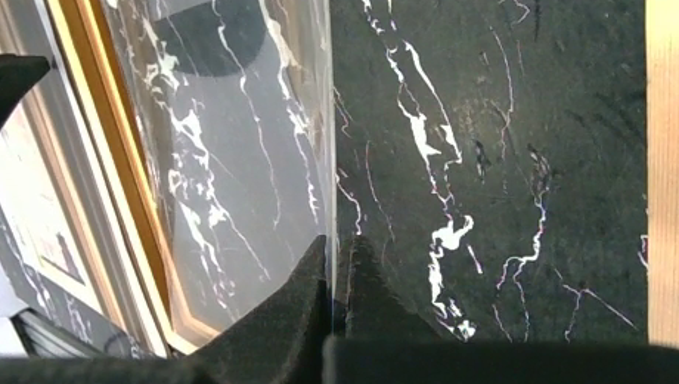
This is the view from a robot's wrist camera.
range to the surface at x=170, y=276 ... 0.434m
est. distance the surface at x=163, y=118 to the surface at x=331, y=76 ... 0.145m
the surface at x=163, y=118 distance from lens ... 0.354m
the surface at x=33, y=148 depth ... 0.532m
